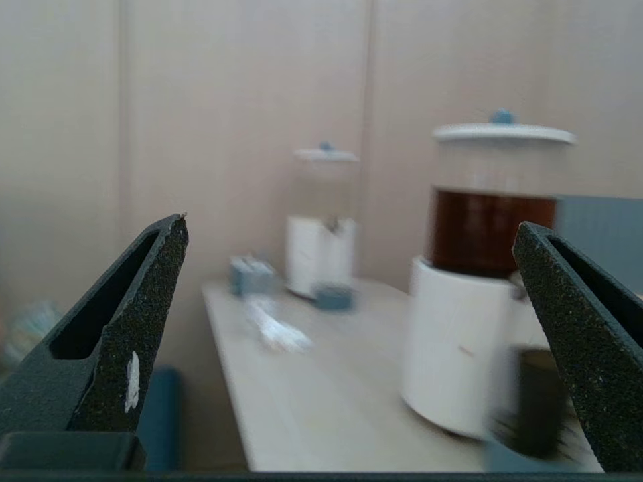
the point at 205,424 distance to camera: 1.52 meters
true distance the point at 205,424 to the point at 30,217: 0.89 meters
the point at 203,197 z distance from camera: 1.43 meters
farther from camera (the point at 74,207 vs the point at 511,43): the point at 511,43
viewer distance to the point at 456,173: 0.64 meters
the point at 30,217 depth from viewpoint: 1.27 meters
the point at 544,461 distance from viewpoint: 0.52 meters
